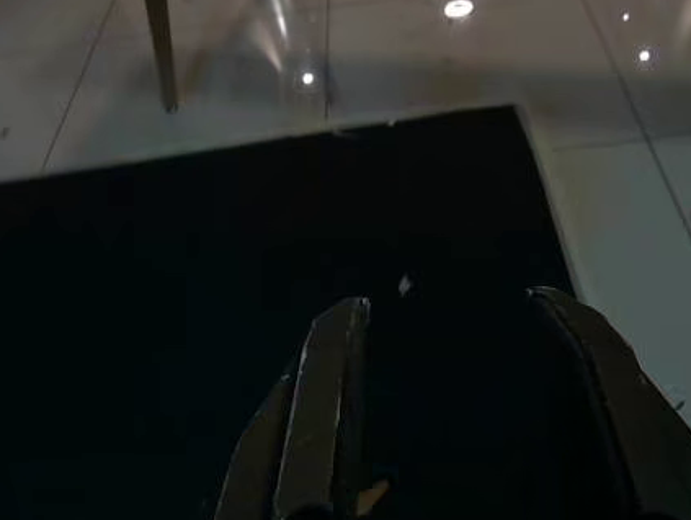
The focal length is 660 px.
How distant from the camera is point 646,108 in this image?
109.8cm

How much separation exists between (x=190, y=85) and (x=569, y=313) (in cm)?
137.4

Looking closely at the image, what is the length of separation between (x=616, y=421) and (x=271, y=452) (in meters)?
0.039

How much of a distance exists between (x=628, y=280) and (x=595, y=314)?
89.9 cm

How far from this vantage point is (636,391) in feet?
0.255

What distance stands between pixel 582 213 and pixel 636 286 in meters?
0.148

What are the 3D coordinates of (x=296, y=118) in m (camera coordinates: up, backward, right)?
(0.266, -1.254, -0.091)

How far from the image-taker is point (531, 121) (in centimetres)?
113.2

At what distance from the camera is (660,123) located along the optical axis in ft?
3.523

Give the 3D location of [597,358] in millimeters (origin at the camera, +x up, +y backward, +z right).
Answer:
(-13, -84, 32)

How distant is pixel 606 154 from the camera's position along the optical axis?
1.056 m

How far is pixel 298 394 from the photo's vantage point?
8.3 cm

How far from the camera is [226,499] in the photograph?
74 millimetres

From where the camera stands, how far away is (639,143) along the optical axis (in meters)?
1.056

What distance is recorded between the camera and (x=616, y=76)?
1161 mm

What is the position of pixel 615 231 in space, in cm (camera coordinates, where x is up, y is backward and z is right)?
(4.2, -96.5, 40.2)
